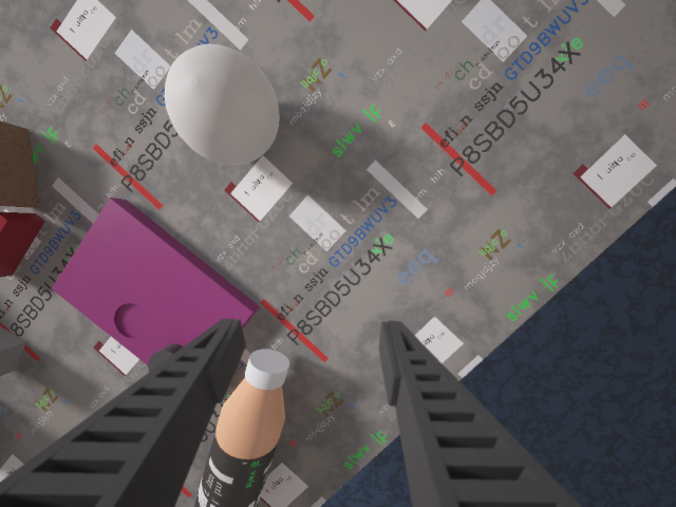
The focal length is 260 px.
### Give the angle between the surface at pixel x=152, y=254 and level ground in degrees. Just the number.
0

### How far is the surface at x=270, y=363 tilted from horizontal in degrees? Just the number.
90

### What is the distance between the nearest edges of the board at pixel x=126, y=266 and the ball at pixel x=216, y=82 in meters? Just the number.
0.075

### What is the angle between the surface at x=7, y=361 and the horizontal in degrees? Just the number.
90

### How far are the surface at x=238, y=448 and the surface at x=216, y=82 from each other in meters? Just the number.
0.225

